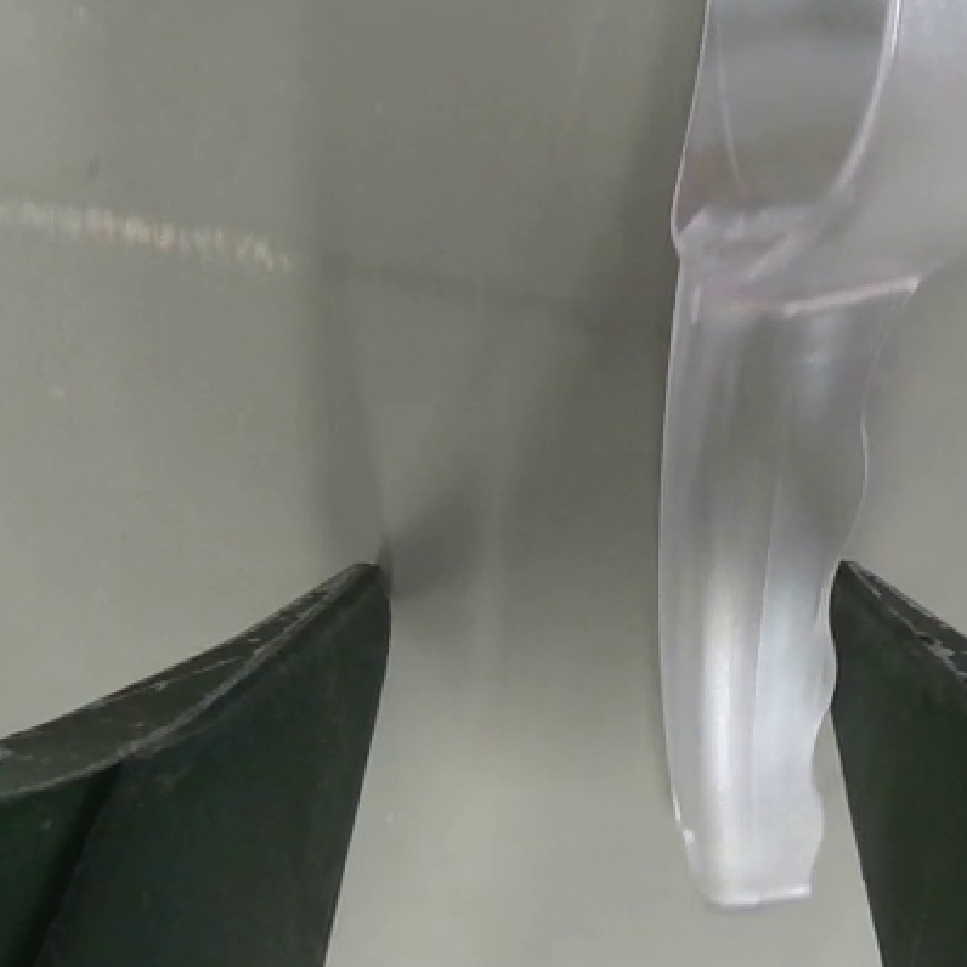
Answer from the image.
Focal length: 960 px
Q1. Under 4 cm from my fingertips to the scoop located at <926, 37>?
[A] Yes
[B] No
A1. B

